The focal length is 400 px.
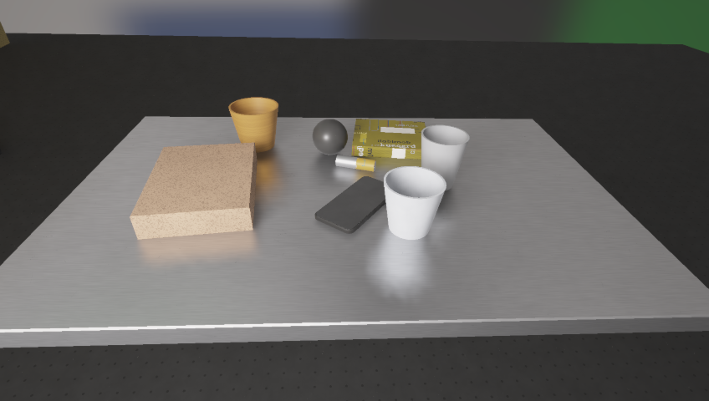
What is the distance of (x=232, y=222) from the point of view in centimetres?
55.4

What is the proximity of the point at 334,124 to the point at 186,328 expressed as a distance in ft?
1.401

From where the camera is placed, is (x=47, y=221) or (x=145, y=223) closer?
(x=145, y=223)

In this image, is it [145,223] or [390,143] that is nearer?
[145,223]

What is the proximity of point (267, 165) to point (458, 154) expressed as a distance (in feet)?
1.092

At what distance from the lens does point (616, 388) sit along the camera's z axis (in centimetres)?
120.5

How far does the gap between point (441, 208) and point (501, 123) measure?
15.47 inches

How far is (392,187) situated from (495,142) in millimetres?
360

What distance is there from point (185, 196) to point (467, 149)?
1.726 feet

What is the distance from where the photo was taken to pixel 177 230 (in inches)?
21.49

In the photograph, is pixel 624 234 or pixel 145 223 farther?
pixel 624 234

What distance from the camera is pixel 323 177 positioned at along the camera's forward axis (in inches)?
27.22

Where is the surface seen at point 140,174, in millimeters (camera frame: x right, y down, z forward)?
(-368, -45, 684)

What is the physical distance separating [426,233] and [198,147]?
41.3cm

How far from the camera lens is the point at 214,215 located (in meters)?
0.543

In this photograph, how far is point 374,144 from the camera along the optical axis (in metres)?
0.752

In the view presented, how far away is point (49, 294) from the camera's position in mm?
462

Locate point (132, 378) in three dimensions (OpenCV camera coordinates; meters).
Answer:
(-0.662, 0.532, 1.190)

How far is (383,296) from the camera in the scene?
1.548 feet

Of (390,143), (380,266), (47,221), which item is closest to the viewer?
(380,266)

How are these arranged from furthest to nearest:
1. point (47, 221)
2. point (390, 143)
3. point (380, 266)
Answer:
point (390, 143) → point (47, 221) → point (380, 266)

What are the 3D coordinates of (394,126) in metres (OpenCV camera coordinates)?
(0.082, -0.153, 0.824)

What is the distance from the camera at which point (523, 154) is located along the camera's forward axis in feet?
2.563
